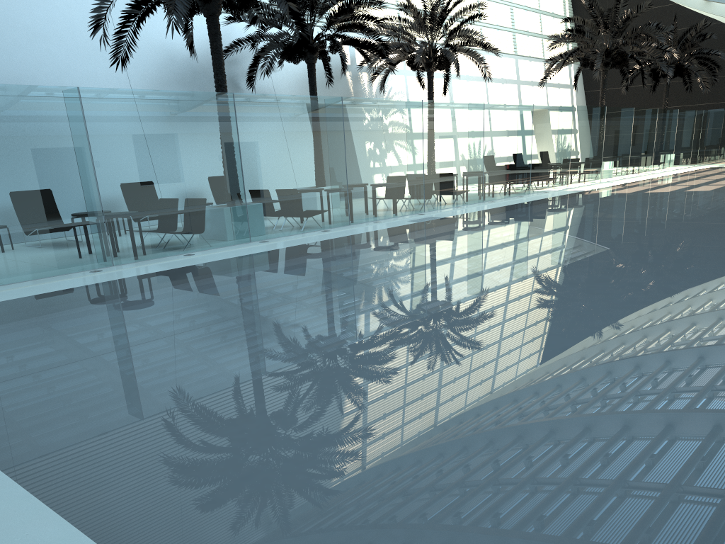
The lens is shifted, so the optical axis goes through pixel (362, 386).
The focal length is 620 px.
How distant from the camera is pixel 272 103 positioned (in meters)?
11.8

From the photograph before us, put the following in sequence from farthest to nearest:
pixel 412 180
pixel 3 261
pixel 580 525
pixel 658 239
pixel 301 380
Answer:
pixel 412 180 → pixel 658 239 → pixel 3 261 → pixel 301 380 → pixel 580 525

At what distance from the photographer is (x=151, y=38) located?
1680cm

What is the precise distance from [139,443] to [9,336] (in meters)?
3.53

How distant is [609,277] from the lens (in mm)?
7298

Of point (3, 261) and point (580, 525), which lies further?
point (3, 261)

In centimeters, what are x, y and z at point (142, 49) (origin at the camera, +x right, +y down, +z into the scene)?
(-592, -909, 1662)

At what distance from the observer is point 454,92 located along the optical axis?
26.8 m

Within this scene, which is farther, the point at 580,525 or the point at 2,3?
the point at 2,3

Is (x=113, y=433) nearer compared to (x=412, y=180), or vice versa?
(x=113, y=433)

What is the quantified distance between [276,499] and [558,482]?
1.34 m

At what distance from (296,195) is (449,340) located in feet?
27.7

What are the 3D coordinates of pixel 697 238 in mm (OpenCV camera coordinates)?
(5261, -2330, 9686)

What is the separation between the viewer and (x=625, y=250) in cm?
901

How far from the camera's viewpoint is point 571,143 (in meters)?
21.3

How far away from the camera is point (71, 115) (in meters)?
9.13

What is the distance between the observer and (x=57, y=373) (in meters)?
4.98

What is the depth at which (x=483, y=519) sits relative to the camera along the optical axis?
268 cm

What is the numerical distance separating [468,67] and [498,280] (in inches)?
950

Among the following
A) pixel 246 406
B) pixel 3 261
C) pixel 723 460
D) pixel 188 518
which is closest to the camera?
pixel 188 518

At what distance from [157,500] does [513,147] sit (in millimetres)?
18188

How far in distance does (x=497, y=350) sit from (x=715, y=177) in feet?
76.1

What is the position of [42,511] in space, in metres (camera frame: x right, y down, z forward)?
(-1.53, 0.60, 2.95)
